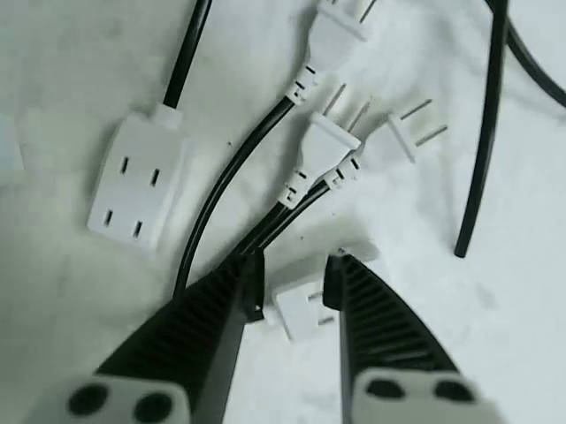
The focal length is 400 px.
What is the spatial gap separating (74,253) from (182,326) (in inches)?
4.16

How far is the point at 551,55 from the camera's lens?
6.46 inches

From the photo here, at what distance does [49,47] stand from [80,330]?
12.5cm

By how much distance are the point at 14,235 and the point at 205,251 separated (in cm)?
8.3

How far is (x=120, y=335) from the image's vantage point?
0.189 meters

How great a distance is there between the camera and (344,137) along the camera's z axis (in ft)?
0.522

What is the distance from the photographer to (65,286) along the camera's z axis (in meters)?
0.182

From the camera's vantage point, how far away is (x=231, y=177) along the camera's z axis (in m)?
0.169

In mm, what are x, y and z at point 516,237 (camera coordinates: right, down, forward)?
(107, 14, 181)

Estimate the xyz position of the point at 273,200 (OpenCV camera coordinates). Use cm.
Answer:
(-0.2, -0.2, 17.5)

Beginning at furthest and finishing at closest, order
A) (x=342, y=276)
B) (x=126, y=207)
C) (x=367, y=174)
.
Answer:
1. (x=367, y=174)
2. (x=126, y=207)
3. (x=342, y=276)

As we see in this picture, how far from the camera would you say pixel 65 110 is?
0.539 feet

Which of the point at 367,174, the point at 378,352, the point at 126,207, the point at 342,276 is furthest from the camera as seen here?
the point at 367,174

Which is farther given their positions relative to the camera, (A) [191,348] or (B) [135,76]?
(B) [135,76]

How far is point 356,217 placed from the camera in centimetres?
17.8

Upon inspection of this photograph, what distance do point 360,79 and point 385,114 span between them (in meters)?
0.018

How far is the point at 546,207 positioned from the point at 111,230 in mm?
185

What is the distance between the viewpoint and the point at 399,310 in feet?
0.335

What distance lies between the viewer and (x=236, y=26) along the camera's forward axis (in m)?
0.159

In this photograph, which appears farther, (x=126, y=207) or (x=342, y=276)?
(x=126, y=207)

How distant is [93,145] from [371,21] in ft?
0.407

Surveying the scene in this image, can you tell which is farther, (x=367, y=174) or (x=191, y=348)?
(x=367, y=174)

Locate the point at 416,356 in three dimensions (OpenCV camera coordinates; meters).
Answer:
(0.030, 0.032, 0.087)
